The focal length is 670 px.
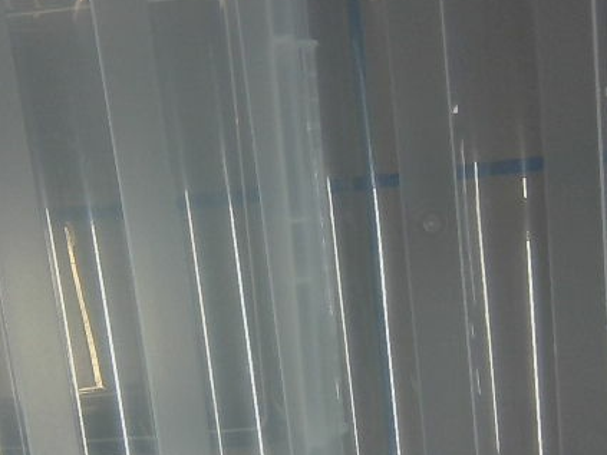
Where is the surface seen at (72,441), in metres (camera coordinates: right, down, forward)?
(-0.173, 0.160, 0.493)

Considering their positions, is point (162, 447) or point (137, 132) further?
point (162, 447)

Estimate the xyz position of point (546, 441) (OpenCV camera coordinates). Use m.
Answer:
(0.180, 0.159, 0.491)

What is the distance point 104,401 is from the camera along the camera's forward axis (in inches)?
19.28

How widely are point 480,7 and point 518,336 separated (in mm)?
231

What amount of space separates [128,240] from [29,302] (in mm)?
87

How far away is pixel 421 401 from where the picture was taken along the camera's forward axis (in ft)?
1.602

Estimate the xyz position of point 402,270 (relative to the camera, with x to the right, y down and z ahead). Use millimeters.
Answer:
(71, 31, 477)

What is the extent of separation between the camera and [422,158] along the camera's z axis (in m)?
0.468

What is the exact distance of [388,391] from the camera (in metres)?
0.488

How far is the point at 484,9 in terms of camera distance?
1.495 feet

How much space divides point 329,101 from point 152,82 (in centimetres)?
12.1

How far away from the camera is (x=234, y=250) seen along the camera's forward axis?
1.562 ft

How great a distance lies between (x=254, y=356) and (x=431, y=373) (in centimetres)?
13.0

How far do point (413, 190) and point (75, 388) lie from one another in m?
0.286

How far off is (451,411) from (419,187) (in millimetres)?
167

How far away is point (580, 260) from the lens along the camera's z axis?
0.475m

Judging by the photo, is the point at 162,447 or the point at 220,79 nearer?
the point at 220,79

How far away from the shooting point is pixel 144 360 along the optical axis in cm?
48.5

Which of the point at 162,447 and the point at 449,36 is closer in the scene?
the point at 449,36

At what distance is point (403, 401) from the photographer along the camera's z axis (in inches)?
19.24
